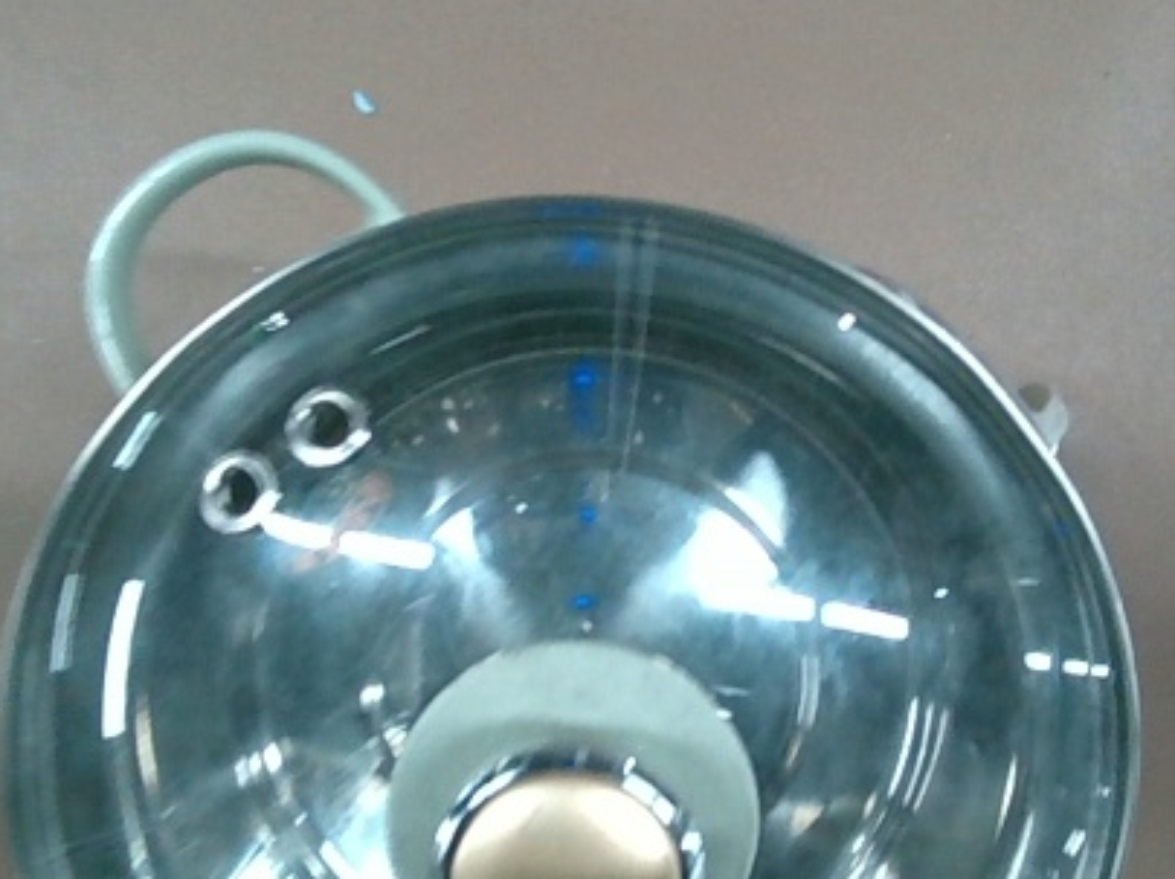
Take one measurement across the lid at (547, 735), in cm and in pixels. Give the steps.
Actual size ≈ 23.3 cm
Endpoints: (4, 735), (1132, 735)
Apparent size = 1132 − 4 = 1128 px
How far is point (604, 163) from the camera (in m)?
0.352
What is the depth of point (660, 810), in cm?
18.5
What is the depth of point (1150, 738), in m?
0.388
